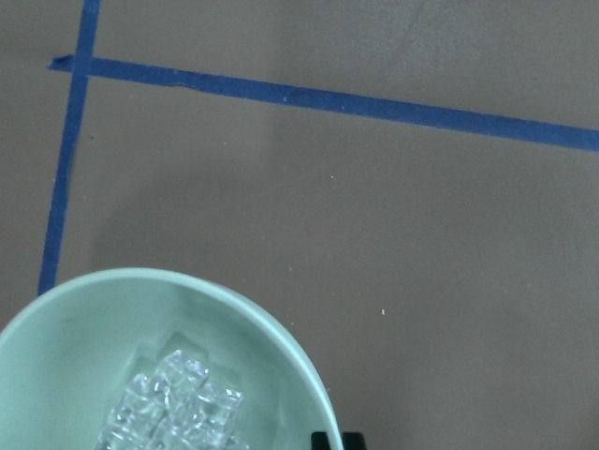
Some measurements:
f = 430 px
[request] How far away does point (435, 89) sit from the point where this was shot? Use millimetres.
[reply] It's roughly 216 mm from the lens.
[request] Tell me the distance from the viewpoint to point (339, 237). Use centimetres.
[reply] Approximately 22.3 cm.
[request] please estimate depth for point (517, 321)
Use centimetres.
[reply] 21.5 cm.
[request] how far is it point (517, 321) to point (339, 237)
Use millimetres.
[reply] Somewhere around 97 mm.
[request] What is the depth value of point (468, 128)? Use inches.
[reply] Roughly 8.5 in from the viewpoint.
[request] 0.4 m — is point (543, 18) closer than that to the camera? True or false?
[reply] true
